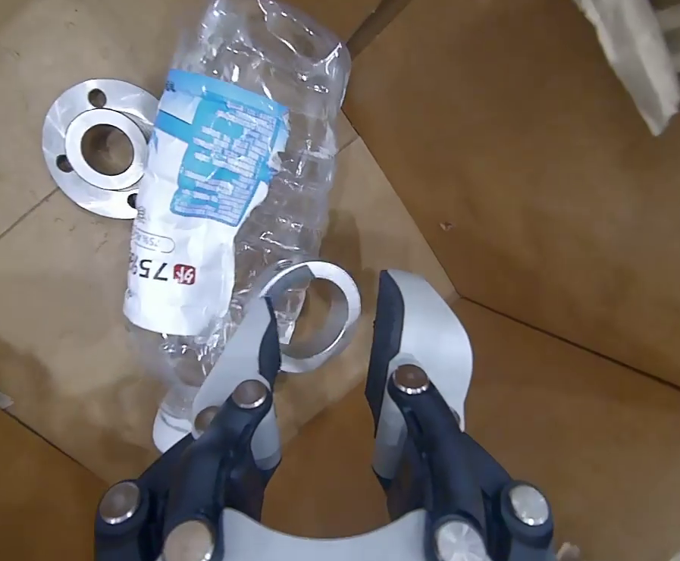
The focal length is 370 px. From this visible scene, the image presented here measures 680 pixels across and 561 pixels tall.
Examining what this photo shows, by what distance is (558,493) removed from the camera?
0.398 ft

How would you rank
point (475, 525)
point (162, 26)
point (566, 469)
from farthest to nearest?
point (162, 26), point (566, 469), point (475, 525)

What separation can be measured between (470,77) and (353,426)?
0.563 ft

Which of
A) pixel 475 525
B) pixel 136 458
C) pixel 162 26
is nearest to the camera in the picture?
pixel 475 525

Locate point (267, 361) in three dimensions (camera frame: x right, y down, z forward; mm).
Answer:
(-20, 23, 102)

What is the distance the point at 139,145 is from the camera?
158 millimetres

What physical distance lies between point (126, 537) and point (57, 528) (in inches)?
5.73

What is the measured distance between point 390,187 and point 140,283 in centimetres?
13.3

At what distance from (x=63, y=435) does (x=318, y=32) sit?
0.225 m

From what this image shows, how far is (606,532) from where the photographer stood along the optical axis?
105mm

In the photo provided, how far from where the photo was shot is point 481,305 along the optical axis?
21.3 cm

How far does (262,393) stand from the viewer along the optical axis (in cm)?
8.3

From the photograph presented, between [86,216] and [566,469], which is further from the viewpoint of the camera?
[86,216]

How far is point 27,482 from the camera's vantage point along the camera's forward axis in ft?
0.523

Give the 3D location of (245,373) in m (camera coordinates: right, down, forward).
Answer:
(-0.023, 0.024, 0.091)

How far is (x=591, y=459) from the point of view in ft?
0.405

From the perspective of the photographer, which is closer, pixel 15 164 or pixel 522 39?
pixel 522 39

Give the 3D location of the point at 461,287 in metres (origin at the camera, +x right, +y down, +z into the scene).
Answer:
(0.073, 0.006, 0.220)

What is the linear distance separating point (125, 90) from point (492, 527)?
0.198 metres

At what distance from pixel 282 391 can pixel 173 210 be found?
123mm

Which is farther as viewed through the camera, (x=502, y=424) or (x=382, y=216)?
(x=382, y=216)

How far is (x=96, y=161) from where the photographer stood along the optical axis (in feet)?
0.525

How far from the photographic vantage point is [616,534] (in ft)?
0.341
